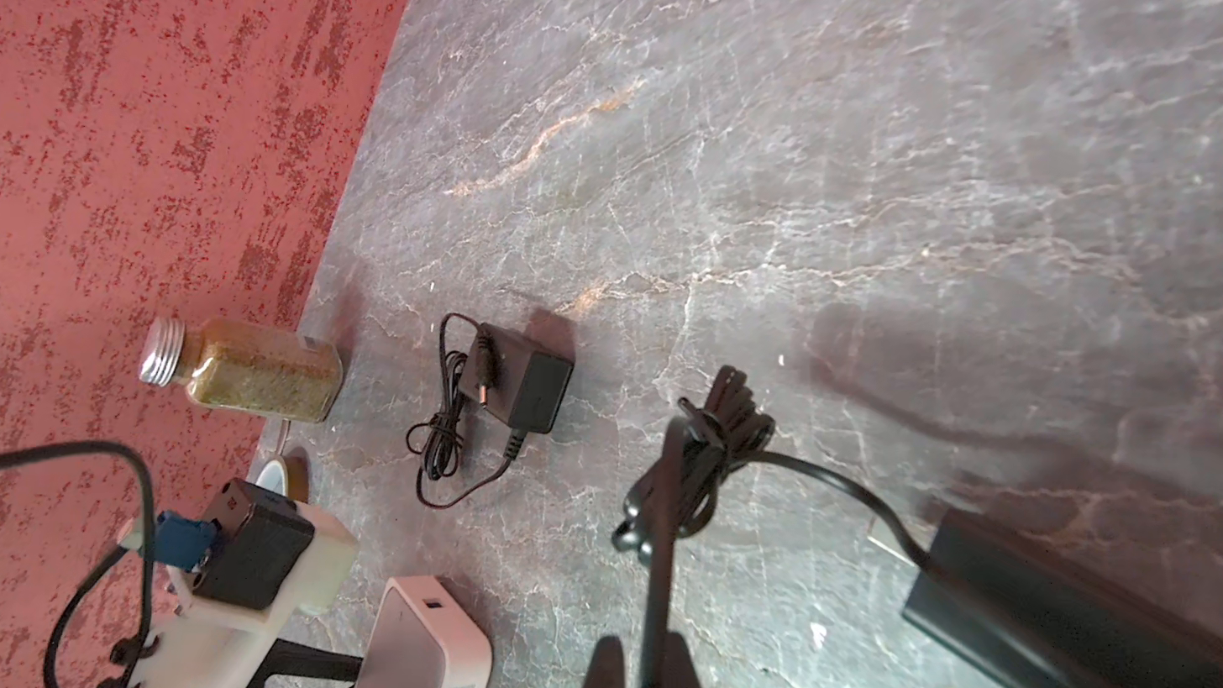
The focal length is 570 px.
If the robot clears objects from right to left in the image, which does it pick first, the jar or the wall adapter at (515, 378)?
1. the jar
2. the wall adapter
2
If a vertical line is drawn on the image halfway between the jar and the wall adapter, is the wall adapter to its right or left?
1. right
2. left
1
First claim: the jar is nearer the camera than the wall adapter. Second claim: the wall adapter is nearer the camera than the jar. Which is true, the first claim or the second claim?
1. the second claim
2. the first claim
1
